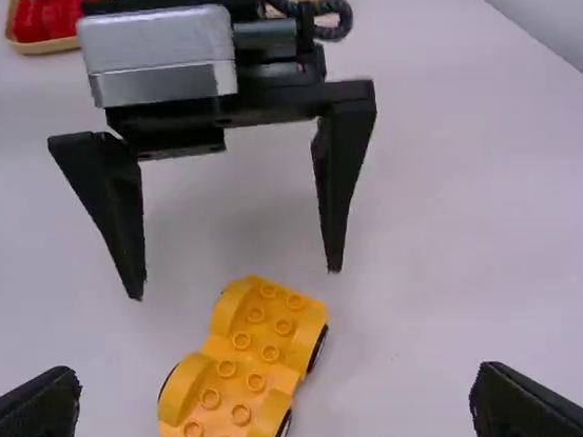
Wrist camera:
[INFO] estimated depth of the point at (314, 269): 264 mm.
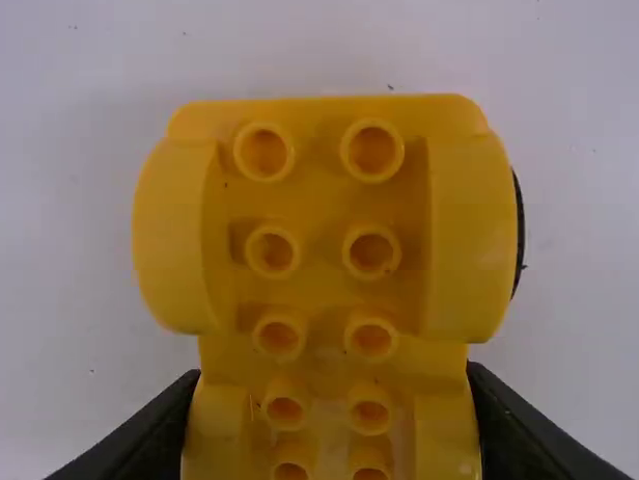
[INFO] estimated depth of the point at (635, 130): 98 mm.
